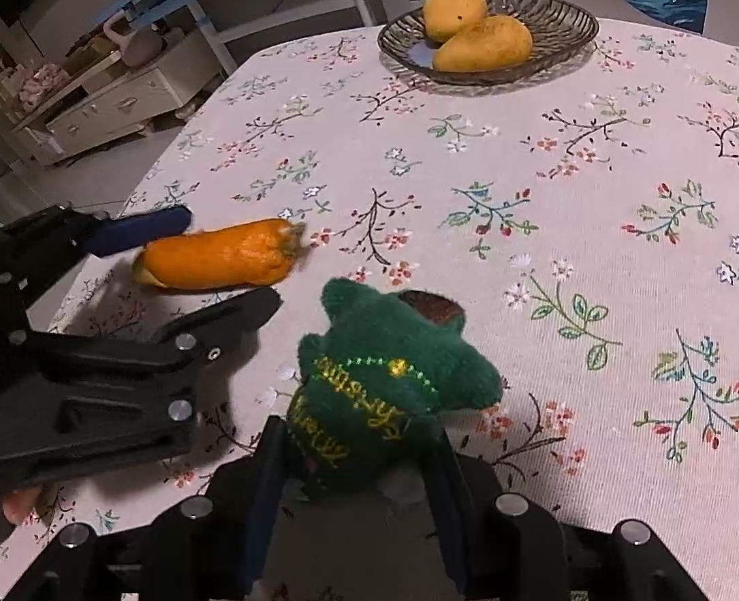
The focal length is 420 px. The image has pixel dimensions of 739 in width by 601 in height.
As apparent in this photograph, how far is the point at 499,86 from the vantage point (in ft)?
0.714

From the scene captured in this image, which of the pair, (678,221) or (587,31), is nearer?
(678,221)

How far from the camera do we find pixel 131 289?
0.213 m

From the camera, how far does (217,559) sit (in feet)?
0.201

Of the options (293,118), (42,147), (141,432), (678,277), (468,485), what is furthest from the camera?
(42,147)

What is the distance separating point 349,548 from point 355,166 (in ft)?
0.574

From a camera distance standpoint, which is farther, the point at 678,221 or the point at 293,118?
the point at 293,118

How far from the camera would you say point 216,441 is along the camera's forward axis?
145 mm

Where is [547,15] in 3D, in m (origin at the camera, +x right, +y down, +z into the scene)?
(0.137, -0.220, 0.245)

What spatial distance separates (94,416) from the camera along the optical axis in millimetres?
98

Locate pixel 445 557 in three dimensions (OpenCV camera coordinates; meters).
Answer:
(0.016, 0.052, 0.072)

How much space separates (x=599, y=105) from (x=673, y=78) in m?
0.075

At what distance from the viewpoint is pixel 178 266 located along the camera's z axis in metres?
0.181

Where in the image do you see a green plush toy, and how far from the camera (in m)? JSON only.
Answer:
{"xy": [389, 393], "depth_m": 0.101}

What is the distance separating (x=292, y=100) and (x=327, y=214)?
136 millimetres

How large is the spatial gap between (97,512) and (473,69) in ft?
0.982

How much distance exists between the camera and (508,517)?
6.9 centimetres

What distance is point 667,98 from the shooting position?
176mm
